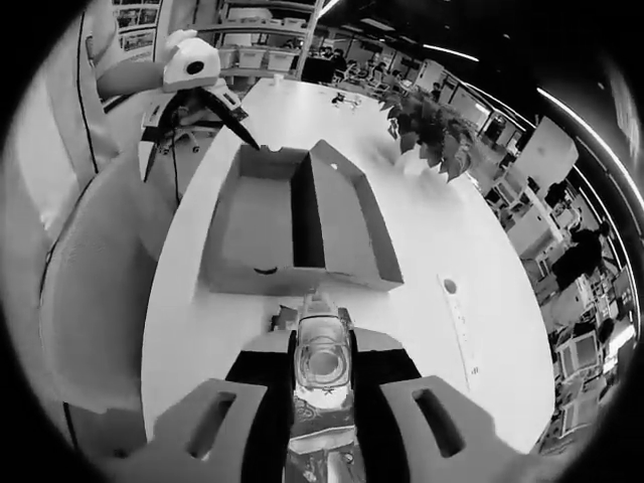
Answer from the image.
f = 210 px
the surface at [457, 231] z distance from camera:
56 cm
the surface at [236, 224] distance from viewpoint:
38 cm
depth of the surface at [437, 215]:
58 cm
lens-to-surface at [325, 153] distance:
45 cm
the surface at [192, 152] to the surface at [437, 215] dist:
208 cm
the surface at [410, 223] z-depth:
52 cm
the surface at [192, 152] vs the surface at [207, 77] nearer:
The surface at [207, 77]
